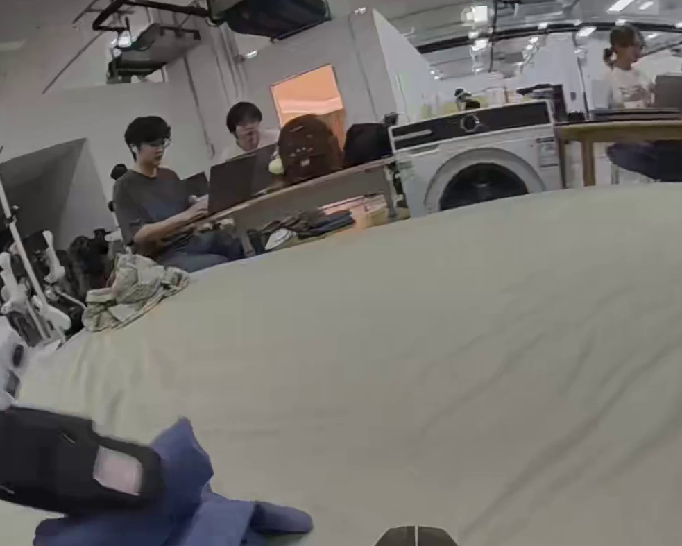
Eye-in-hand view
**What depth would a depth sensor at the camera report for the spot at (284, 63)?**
609.1cm

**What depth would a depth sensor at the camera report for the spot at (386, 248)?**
84.7cm

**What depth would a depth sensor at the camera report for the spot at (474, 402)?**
28.9cm

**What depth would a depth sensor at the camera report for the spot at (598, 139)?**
117.3cm

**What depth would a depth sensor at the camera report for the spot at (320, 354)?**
45.6cm

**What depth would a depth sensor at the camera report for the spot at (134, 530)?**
17.1cm

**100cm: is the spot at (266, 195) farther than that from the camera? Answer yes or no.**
yes

